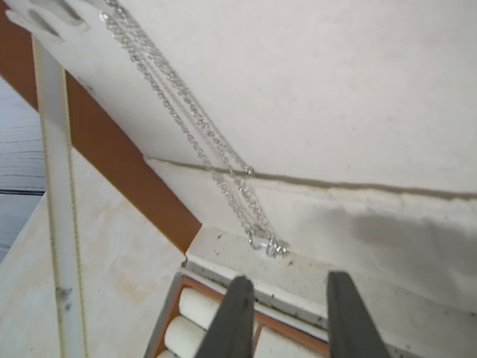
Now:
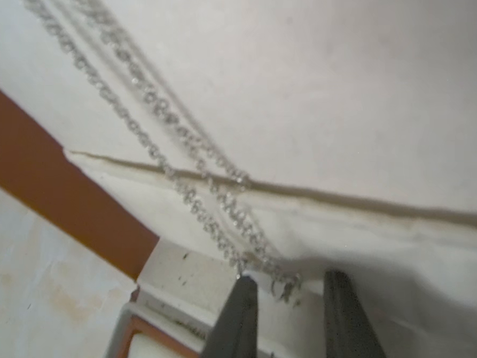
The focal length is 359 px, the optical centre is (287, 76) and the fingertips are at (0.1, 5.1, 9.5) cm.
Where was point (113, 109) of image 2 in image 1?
[180, 128]
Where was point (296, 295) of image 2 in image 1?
[289, 257]
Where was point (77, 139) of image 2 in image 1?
[152, 148]
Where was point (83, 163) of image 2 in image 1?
[155, 165]
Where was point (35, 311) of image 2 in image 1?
[104, 293]
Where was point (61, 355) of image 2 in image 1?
[124, 326]
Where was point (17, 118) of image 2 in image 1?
[122, 130]
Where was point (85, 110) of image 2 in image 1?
[162, 129]
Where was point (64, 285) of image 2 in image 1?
[127, 274]
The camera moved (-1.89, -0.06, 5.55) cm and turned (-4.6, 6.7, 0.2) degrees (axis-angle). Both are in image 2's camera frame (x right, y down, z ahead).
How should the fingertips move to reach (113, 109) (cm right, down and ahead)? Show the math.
Match in image 1: (180, 128)
Lens distortion: small
Without the rotation = (180, 128) rotated by (4.6, -6.7, -0.2) degrees = (134, 101)
Parallax in x = 134 - 113 = 21 px
Pixels from centre = 134 - 287 = -153 px
Depth = (focal length * move right - pixels from centre * move ahead) / parallax = (359 * (-1.89) - (-153) * 5.55) / 21 = (-678.51 - (-849.15)) / 21 = 170.64 / 21 = 8.1 cm
Right of the camera = (x - centre x) * depth / focal length = (113 - 287) * 8.1 / 359 = -3.9 cm
Down from the camera = (y - centre y) * depth / focal length = (109 - 76) * 8.1 / 359 = 0.7 cm
Offset = (right, down, depth) - fingertips = (-3.9, 0.7, 8.1) - (0.1, 5.1, 9.5) = (-4.0, -4.4, -1.4) cm
Between the fingers? no
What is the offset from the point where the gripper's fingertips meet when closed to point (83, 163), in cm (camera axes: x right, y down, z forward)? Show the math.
Match in image 1: (155, 165)
Lens distortion: small, but non-square pixels can throw off triangulation
Estimated depth ≈ 11.2 cm
Right of the camera ≈ -6.4 cm
Down from the camera ≈ 2.5 cm
Offset = (right, down, depth) - fingertips = (-6.4, 2.5, 11.2) - (0.1, 5.1, 9.5) = (-6.5, -2.6, 1.7) cm
Between the fingers? no
